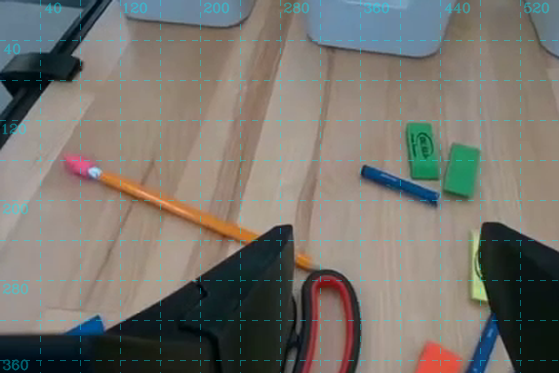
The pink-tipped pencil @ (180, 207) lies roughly 214 millimetres from the fingertips.
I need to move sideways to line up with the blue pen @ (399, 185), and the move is 28 millimetres to the right.
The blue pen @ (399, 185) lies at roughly 307 millimetres from the camera.
